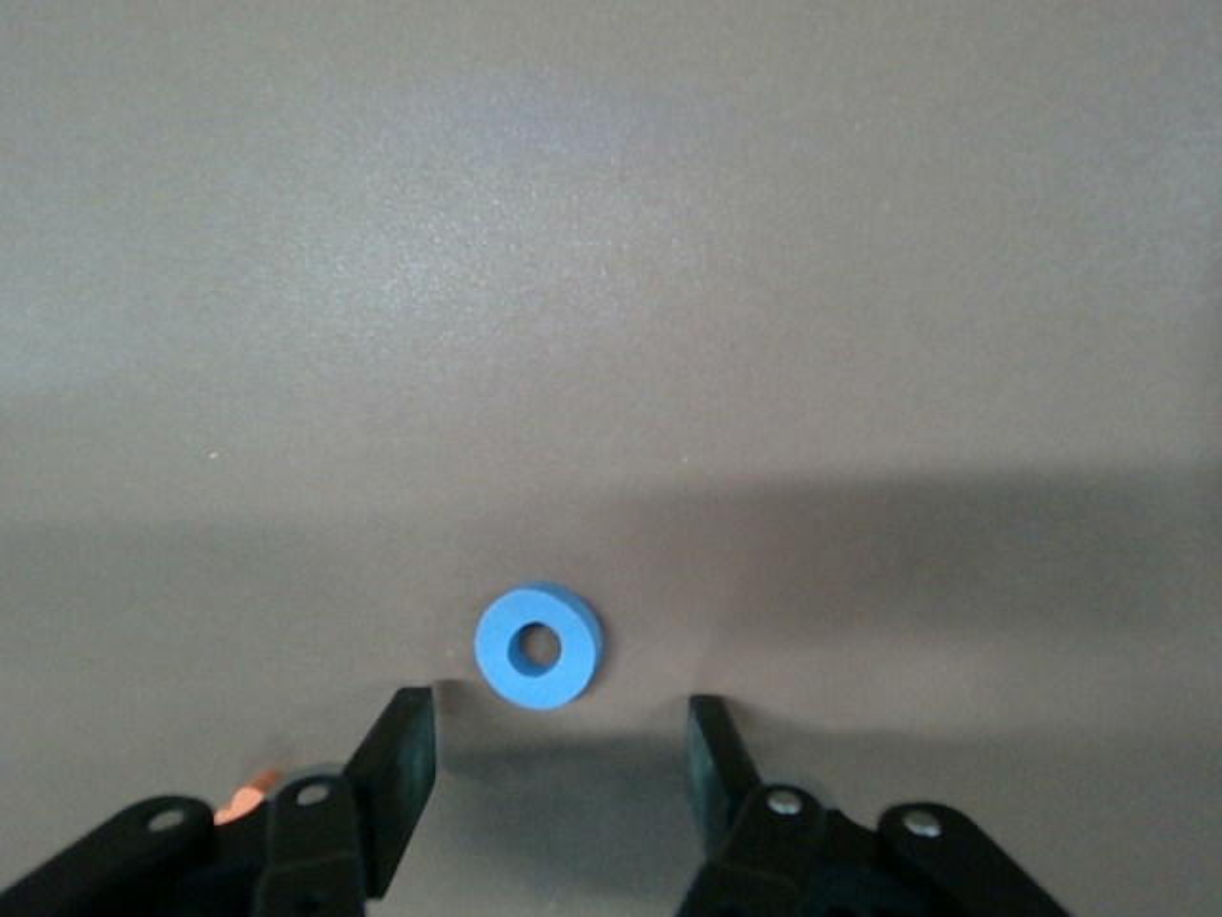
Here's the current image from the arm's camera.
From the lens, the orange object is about 6.4 inches away.
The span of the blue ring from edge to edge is 1.0 inches.
